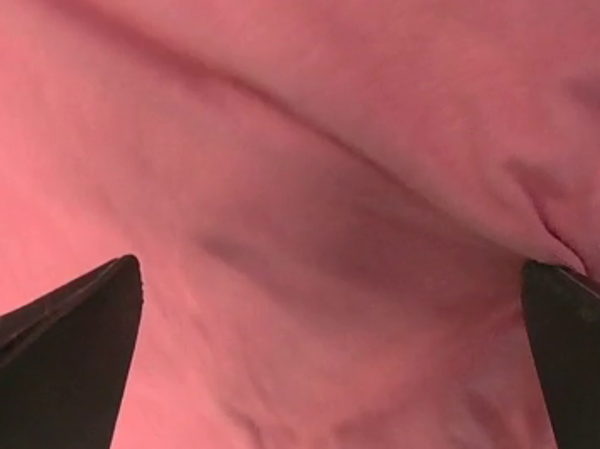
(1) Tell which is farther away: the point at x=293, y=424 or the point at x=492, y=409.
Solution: point at x=293, y=424
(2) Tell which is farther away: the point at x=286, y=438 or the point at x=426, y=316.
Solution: point at x=286, y=438
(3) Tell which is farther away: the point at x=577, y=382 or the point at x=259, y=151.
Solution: point at x=259, y=151
